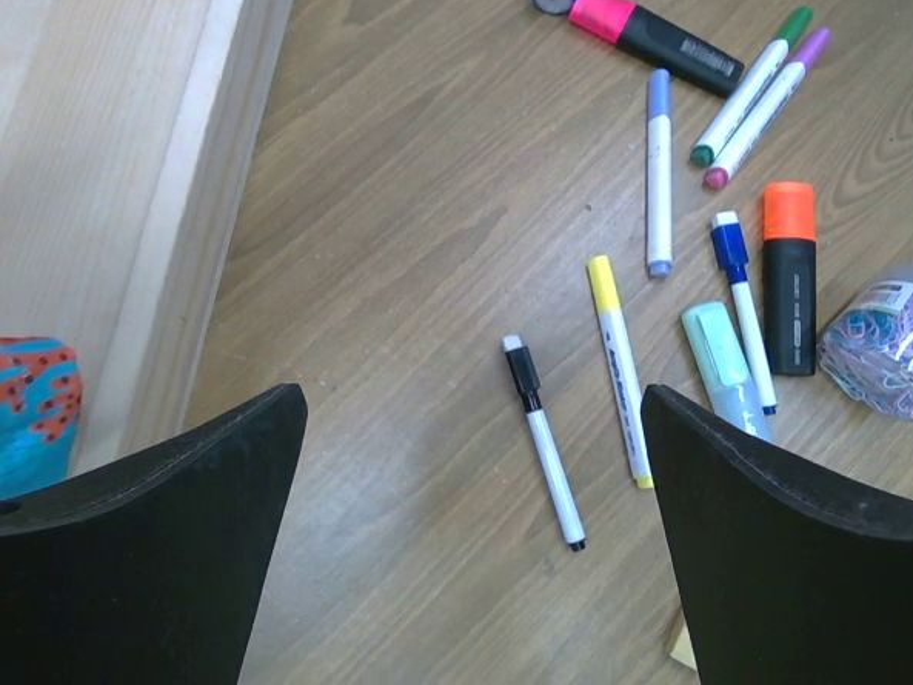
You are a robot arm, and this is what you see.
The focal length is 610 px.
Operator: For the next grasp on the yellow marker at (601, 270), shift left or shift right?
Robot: right
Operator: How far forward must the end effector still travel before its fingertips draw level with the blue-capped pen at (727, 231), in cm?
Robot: 16.6cm
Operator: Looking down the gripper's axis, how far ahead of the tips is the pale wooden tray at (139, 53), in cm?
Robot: 26.2cm
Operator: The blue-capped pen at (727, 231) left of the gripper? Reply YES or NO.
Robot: NO
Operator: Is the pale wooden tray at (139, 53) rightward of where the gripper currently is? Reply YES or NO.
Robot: NO
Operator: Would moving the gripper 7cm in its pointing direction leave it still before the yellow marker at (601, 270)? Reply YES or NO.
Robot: YES
